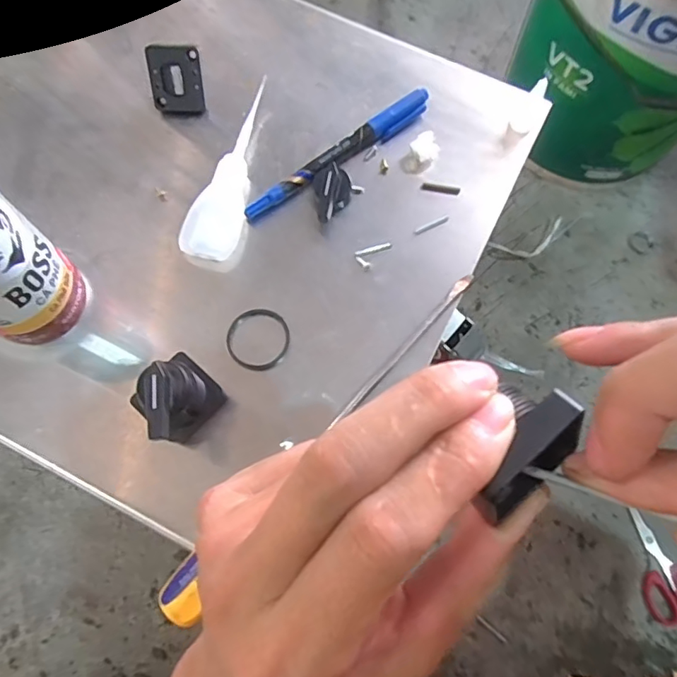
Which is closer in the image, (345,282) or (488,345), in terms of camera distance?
(345,282)

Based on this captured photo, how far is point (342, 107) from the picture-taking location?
1.132 ft

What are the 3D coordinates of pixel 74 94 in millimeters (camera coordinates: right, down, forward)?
(-172, -159, 339)

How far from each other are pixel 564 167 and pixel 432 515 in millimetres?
737

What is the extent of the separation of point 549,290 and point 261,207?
518 millimetres

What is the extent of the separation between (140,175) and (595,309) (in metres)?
0.61

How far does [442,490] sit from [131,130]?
1.007 feet

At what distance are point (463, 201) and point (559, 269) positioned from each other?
461mm

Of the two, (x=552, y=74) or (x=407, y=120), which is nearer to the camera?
(x=407, y=120)

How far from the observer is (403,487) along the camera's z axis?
0.12 metres

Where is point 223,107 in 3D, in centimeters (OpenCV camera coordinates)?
(-7.5, -15.1, 34.0)

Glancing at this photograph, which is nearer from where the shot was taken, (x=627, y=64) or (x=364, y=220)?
(x=364, y=220)

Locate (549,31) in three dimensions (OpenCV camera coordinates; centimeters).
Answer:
(24.9, -36.3, 61.5)

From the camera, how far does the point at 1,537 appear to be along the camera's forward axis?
574mm

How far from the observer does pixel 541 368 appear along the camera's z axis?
660 mm

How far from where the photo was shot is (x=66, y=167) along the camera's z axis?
320mm

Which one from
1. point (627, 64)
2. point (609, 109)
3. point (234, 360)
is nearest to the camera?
point (234, 360)

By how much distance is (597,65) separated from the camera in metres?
0.58

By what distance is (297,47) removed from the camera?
0.35m

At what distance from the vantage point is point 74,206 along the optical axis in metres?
0.31

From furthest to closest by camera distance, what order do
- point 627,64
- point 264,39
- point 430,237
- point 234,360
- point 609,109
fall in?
point 609,109
point 627,64
point 264,39
point 430,237
point 234,360

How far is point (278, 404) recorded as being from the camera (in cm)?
27.5

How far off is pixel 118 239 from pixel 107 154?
0.196 ft
